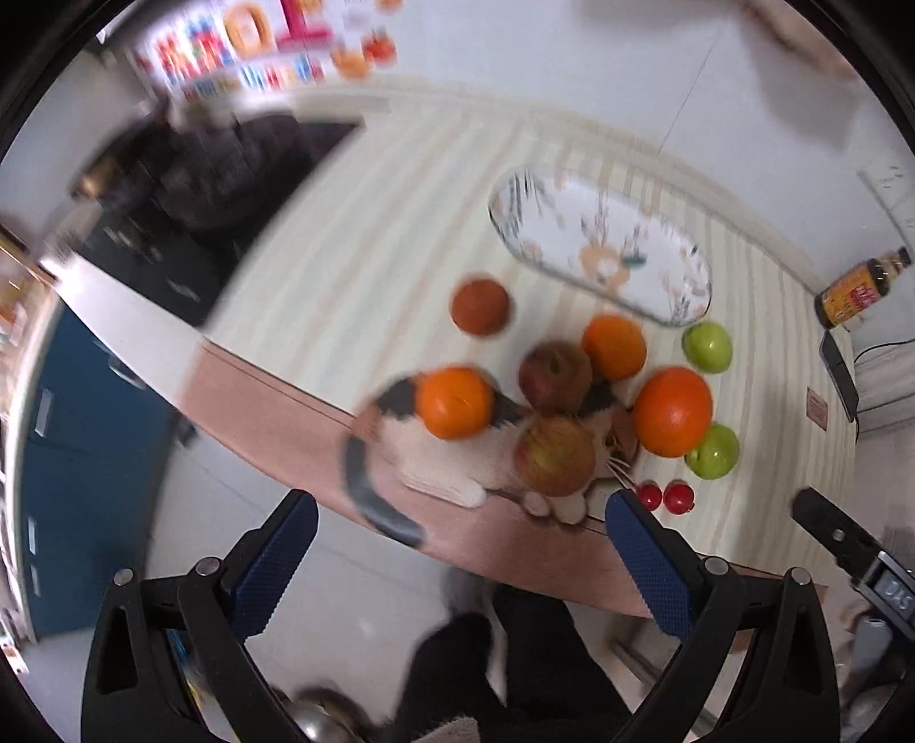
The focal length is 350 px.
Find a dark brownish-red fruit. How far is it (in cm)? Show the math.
Position in the image: (554, 375)
Edge pixels: (518, 377), (592, 377)
Span in pixels = 592 − 518 = 74 px
Actual span ≈ 6.5 cm
Depth = focal length × actual span / span in pixels = 350 × 6.5 / 74 = 30.7 cm
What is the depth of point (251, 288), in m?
0.36
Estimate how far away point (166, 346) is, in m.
0.34
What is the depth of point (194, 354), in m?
0.34
